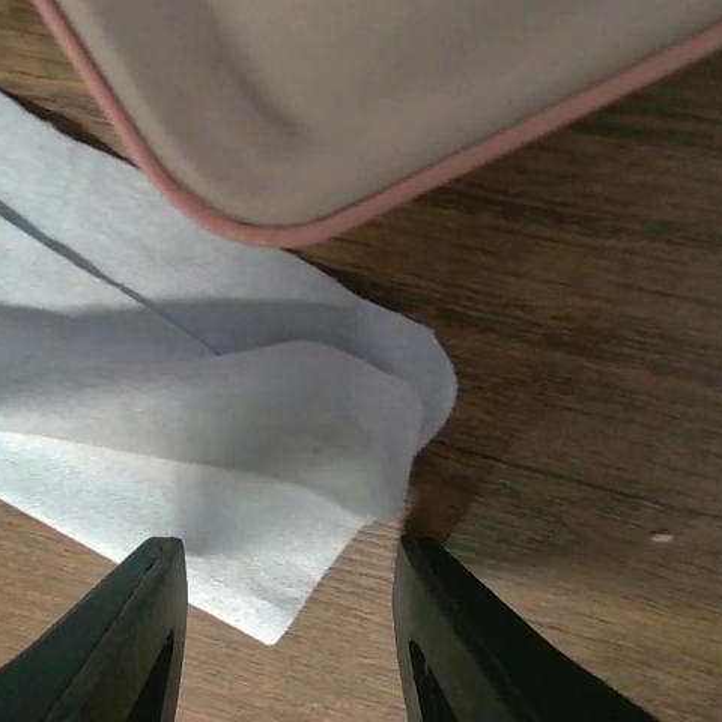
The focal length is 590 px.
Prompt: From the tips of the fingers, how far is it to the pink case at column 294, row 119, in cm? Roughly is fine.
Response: It's 7 cm.

